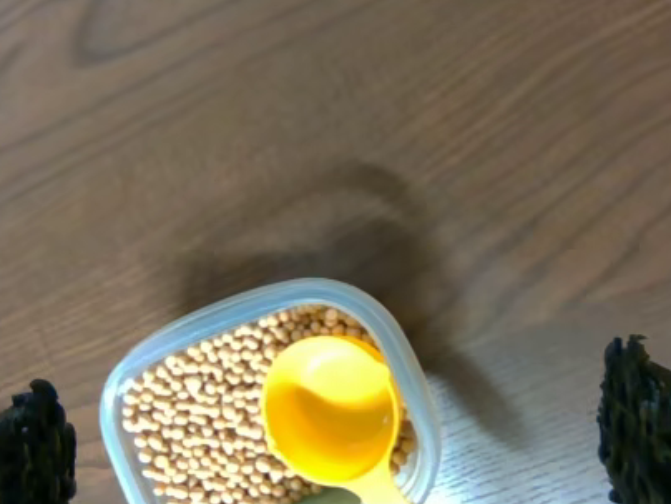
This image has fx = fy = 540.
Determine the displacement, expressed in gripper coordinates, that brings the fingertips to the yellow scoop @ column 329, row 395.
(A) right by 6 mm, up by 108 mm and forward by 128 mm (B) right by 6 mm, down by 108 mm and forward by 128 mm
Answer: B
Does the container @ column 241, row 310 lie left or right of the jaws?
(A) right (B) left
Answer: B
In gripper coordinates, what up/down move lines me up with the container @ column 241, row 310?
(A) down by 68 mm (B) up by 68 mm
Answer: A
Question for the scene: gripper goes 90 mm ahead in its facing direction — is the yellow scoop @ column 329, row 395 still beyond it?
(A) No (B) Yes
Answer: B
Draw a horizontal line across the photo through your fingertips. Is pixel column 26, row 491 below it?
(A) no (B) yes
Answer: B
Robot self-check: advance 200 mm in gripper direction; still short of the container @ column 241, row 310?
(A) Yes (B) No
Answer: B
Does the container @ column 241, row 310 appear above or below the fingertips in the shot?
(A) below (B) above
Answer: B
